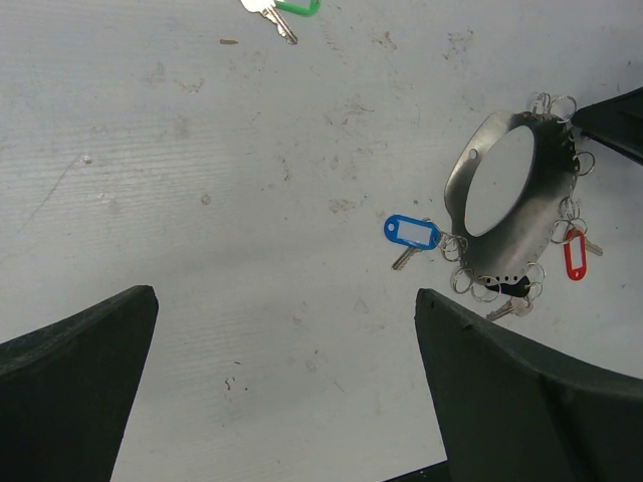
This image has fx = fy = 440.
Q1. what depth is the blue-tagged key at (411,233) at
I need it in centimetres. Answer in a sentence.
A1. The z-distance from the camera to the blue-tagged key at (411,233) is 35.6 centimeters.

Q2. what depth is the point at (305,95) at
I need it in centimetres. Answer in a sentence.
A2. The z-distance from the camera to the point at (305,95) is 32.1 centimeters.

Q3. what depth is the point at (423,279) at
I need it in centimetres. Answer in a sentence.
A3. The z-distance from the camera to the point at (423,279) is 36.2 centimeters.

